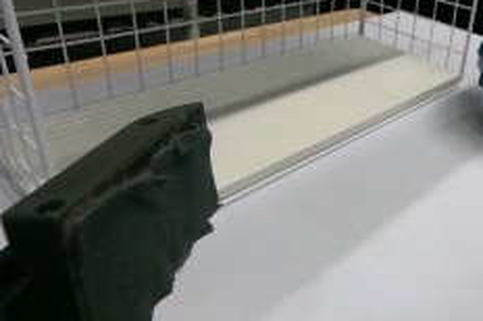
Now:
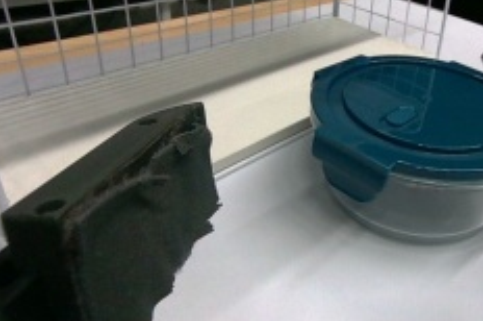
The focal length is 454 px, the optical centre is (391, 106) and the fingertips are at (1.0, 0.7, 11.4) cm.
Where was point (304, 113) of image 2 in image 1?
[334, 128]
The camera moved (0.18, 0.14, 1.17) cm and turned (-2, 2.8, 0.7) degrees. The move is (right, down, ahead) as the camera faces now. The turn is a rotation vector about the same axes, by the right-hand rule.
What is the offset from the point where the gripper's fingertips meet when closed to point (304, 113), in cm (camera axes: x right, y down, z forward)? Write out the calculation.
Same point in image 1: (334, 128)
Lens distortion: small
Without the rotation = (334, 128) rotated by (2, -2.8, -0.7) degrees = (312, 113)
Shift in x = 312 - 304 = 8 px, too small to triangulate
Estimated depth ≈ 36.1 cm
Right of the camera = (x - centre x) * depth / focal length = (304 - 391) * 36.1 / 454 = -6.9 cm
Down from the camera = (y - centre y) * depth / focal length = (113 - 106) * 36.1 / 454 = 0.6 cm
Offset = (right, down, depth) - fingertips = (-6.9, 0.6, 36.1) - (1.0, 0.7, 11.4) = (-7.9, -0.1, 24.7) cm
Would the fingertips close on that exact spot? no
